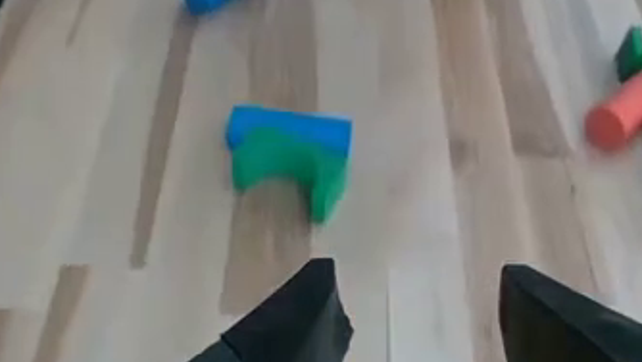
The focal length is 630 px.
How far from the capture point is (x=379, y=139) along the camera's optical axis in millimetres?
406

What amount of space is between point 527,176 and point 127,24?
0.991 feet

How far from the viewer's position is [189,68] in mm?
438

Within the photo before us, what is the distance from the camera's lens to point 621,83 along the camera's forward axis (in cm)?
44.3

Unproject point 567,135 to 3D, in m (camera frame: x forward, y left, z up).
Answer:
(0.413, -0.169, 0.031)

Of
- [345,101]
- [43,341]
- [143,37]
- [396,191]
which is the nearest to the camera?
[43,341]

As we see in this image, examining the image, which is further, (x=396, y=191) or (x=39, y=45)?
(x=39, y=45)

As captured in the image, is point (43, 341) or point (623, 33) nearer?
point (43, 341)

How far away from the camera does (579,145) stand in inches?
16.09

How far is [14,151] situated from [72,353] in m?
0.14

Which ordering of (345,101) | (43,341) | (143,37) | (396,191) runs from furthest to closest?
(143,37) > (345,101) > (396,191) > (43,341)

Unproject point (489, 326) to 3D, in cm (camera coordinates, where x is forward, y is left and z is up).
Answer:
(33.1, -9.1, -7.8)

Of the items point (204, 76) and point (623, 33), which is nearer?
point (204, 76)

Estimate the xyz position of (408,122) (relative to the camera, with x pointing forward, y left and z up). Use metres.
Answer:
(0.416, -0.059, 0.039)

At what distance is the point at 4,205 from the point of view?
0.37 meters

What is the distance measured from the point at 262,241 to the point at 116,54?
0.18 metres

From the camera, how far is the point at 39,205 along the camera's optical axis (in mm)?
370

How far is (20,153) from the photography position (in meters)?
0.39

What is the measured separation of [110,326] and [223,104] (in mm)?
161

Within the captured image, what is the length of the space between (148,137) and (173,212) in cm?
6.1

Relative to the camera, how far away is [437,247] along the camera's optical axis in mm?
360

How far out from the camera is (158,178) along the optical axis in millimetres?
383

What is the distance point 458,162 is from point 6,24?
0.33m
